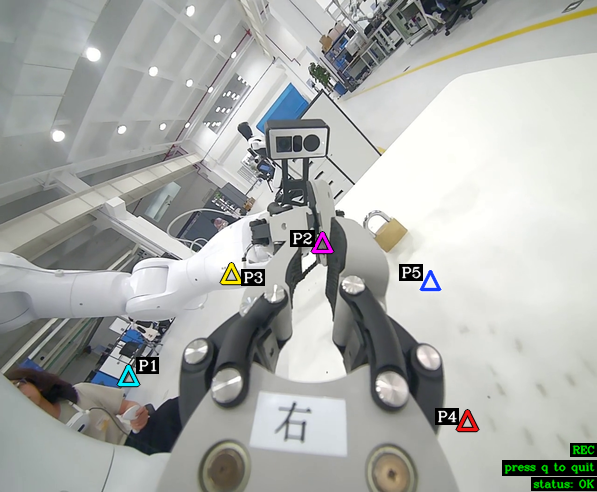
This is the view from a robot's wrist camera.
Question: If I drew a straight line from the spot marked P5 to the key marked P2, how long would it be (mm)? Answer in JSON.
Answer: {"result_mm": 161}

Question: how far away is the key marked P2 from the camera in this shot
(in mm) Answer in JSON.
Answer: {"result_mm": 174}

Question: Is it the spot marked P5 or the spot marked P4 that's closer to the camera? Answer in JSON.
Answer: {"result": "spot marked P4"}

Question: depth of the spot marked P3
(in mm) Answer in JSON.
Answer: {"result_mm": 379}

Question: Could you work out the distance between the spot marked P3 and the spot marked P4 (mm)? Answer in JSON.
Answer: {"result_mm": 339}

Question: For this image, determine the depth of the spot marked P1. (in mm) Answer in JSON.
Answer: {"result_mm": 4978}

